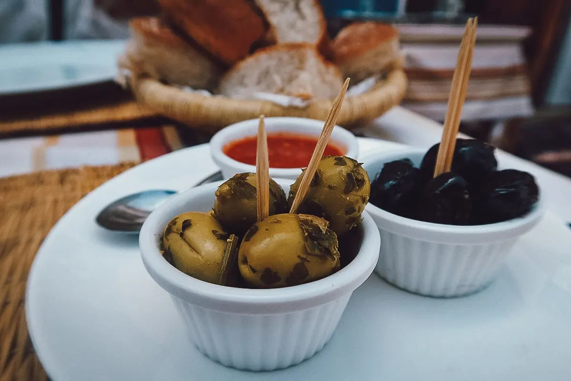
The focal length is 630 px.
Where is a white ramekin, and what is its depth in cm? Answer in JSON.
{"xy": [253, 309], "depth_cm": 17.3}
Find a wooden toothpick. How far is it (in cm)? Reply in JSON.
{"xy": [457, 99], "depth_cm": 21.9}
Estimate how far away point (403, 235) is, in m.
0.21
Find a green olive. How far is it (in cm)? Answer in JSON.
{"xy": [288, 251], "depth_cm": 17.6}
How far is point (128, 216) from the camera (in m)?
0.25
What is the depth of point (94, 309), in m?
0.20
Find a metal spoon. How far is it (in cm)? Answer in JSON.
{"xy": [139, 207], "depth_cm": 25.4}
